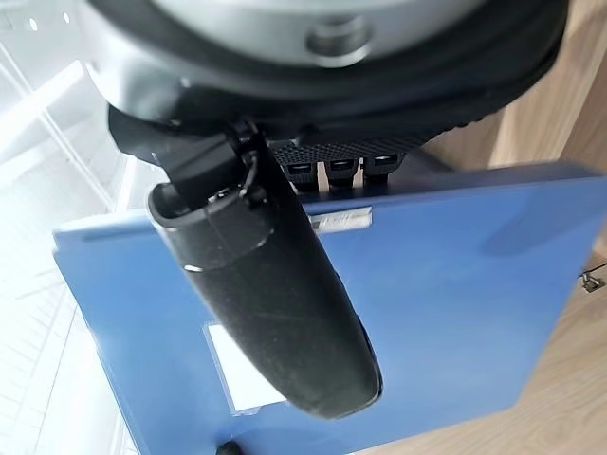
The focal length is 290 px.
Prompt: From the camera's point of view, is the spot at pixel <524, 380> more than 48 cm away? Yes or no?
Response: no

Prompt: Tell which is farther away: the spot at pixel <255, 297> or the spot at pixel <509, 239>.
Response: the spot at pixel <509, 239>

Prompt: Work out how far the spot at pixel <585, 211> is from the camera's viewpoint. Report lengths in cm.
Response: approx. 14.8 cm

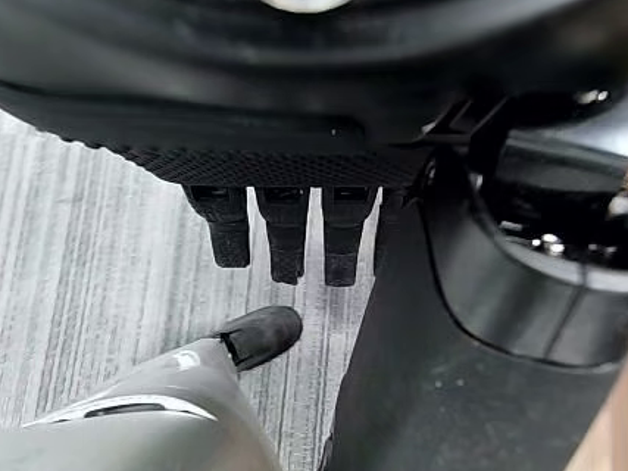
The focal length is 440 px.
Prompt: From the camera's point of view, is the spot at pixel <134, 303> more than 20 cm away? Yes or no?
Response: yes

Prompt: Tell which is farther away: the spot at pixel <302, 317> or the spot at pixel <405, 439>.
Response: the spot at pixel <302, 317>

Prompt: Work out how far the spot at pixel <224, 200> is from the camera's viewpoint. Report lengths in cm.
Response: approx. 14.0 cm

